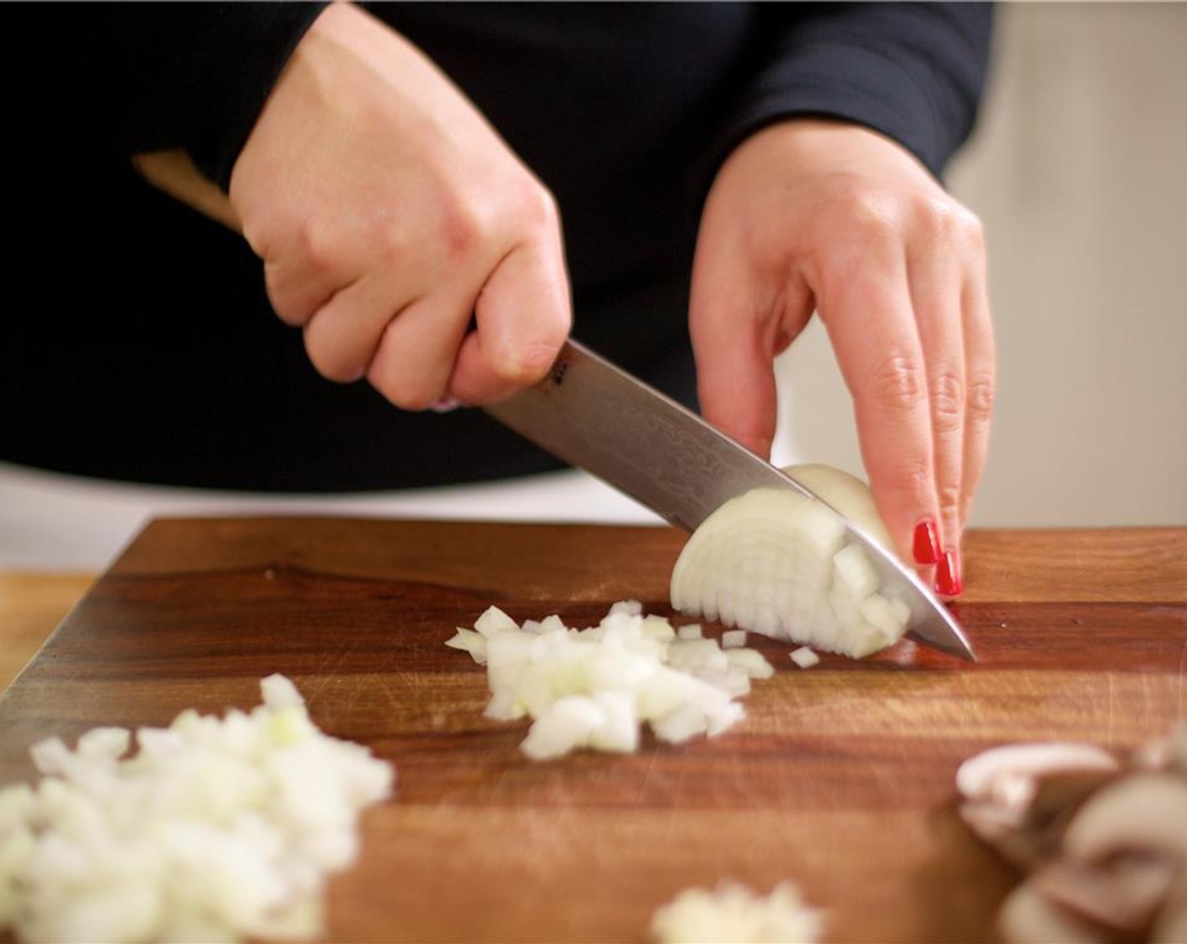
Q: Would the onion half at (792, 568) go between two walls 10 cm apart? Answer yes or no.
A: yes
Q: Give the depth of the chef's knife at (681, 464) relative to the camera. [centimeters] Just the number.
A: 64.4
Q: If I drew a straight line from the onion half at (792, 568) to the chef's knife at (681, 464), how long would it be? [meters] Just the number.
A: 0.055
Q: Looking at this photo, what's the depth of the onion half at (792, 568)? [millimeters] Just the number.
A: 612
